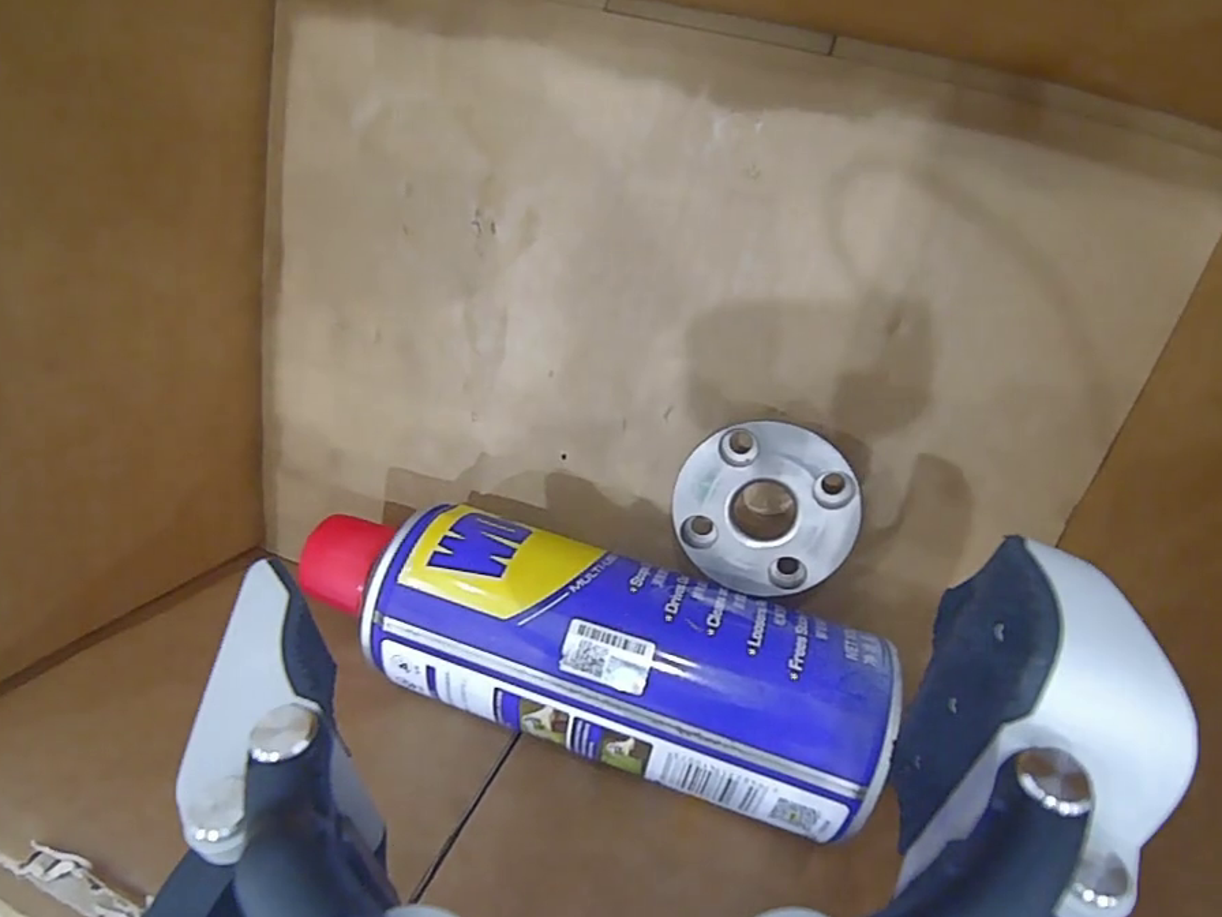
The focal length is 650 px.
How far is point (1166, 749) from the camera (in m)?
0.07
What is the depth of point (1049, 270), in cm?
17.2
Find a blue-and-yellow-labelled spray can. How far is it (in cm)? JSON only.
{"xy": [761, 708], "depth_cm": 17.7}
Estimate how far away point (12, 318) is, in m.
0.17
